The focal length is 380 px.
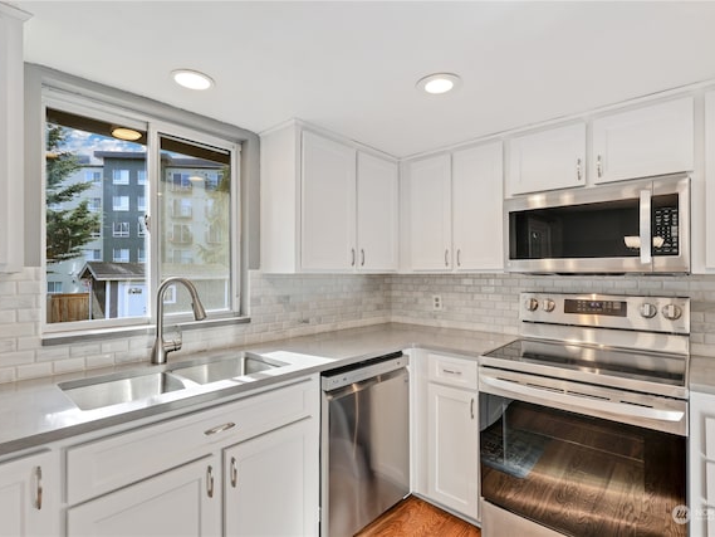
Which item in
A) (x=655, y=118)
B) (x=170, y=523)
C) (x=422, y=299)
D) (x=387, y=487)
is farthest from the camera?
(x=422, y=299)

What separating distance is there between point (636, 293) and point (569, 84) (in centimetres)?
115

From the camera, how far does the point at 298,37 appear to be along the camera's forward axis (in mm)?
1342

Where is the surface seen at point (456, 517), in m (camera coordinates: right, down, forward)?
(0.55, 1.37, 2.09)

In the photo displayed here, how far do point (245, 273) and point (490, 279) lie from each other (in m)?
1.61

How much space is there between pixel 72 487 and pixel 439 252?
211 centimetres

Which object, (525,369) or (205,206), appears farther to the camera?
(205,206)

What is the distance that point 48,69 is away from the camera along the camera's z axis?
1581 mm

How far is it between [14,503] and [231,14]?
5.02 feet

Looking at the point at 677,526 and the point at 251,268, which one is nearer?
the point at 677,526

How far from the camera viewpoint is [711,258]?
5.30ft

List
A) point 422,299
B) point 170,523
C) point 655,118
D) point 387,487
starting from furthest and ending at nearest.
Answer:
point 422,299
point 387,487
point 655,118
point 170,523

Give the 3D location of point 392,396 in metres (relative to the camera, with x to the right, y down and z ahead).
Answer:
(0.19, 0.70, 2.07)

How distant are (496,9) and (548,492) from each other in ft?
6.31

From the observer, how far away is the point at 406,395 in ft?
7.11

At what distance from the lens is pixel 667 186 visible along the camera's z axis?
1.69 m

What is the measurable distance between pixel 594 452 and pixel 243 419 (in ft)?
4.76

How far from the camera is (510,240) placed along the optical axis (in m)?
2.16

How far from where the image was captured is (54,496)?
108cm

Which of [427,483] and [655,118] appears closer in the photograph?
[655,118]

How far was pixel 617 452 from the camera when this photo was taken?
1527mm

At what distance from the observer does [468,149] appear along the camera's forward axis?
94.2 inches

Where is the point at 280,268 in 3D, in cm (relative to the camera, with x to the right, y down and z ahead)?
(-44, 0, 221)
